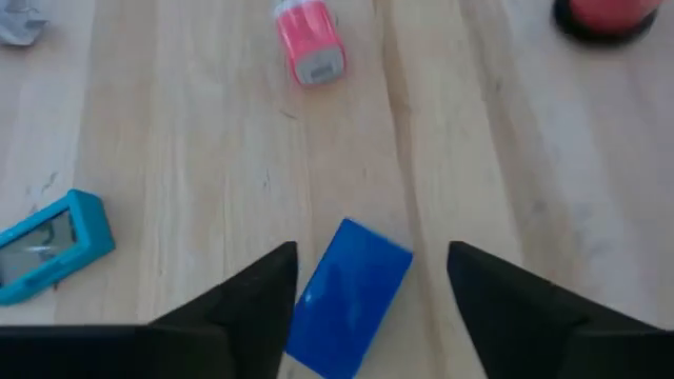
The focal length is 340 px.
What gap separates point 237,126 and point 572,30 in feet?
0.58

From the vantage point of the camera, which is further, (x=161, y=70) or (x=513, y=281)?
(x=161, y=70)

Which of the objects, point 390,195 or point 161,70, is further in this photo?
point 161,70

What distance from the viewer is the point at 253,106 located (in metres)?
0.19

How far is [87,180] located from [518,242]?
0.744 ft

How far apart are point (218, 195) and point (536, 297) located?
0.15 metres

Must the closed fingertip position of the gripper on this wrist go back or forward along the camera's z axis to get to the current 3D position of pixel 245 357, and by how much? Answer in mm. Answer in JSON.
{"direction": "back", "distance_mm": 45}

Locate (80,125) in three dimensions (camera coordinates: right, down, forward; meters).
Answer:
(-0.155, -0.041, 0.202)

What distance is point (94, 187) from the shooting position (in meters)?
0.19

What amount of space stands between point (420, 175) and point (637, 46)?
12.0 cm

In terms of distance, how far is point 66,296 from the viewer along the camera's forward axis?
175mm

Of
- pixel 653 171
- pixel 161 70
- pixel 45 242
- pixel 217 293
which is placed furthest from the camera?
pixel 161 70

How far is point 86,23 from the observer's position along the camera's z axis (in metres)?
0.22

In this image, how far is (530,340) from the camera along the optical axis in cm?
6.7

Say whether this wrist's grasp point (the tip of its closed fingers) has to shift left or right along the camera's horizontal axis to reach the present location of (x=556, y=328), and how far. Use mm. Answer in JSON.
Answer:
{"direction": "right", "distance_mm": 28}

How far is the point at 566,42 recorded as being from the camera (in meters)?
0.17

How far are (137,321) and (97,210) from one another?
6.3 cm

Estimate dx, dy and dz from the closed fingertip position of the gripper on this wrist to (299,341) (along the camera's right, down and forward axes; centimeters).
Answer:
(-2.6, 3.8, 2.1)

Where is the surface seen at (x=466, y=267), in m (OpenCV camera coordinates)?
(0.035, 0.020, 0.093)

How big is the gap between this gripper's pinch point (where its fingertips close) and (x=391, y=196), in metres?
0.06

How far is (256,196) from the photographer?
173mm

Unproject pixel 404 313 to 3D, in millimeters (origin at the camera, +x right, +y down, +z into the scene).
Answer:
(28, 52, 148)

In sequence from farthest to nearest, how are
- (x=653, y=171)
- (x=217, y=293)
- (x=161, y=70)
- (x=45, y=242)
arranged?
1. (x=161, y=70)
2. (x=45, y=242)
3. (x=653, y=171)
4. (x=217, y=293)

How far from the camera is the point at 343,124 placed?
0.17m

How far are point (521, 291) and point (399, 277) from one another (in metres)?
0.07

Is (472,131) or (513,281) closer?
(513,281)

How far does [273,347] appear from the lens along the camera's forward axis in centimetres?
8.1
